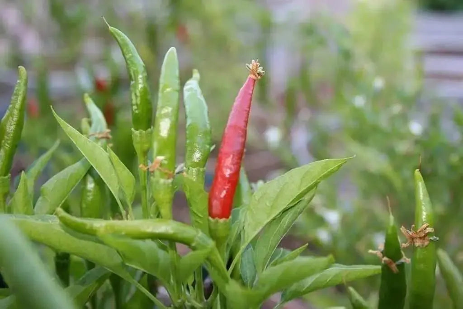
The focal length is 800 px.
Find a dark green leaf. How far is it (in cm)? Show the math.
Position in the image: (94, 157)
Opposite edges: (52, 108), (124, 215)
Apparent size = sqrt((124 - 52)^2 + (215 - 108)^2) = 129 px
Actual size ≈ 4.5 cm
Depth = focal length * actual size / apparent size = 800 * 4.5 / 129 = 27.9 cm
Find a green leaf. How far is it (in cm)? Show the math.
Position in the image: (72, 244)
Opposite edges: (2, 215), (157, 301)
Apparent size = sqrt((157 - 2)^2 + (301 - 215)^2) = 177 px
Actual size ≈ 5.5 cm
Depth = focal length * actual size / apparent size = 800 * 5.5 / 177 = 24.9 cm
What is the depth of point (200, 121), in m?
0.270
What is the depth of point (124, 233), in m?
0.235
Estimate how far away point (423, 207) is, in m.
0.283
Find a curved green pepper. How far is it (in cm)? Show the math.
Position in the image: (166, 135)
Opposite edges: (162, 216), (172, 47)
Apparent size = sqrt((172 - 162)^2 + (216 - 47)^2) = 169 px
Actual size ≈ 5.6 cm
Depth = focal length * actual size / apparent size = 800 * 5.6 / 169 = 26.5 cm
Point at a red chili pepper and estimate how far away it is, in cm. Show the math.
Position in the image: (232, 149)
Opposite edges: (215, 217), (253, 60)
Apparent size = sqrt((253 - 215)^2 + (217 - 60)^2) = 162 px
Actual size ≈ 5.4 cm
Depth = focal length * actual size / apparent size = 800 * 5.4 / 162 = 26.7 cm
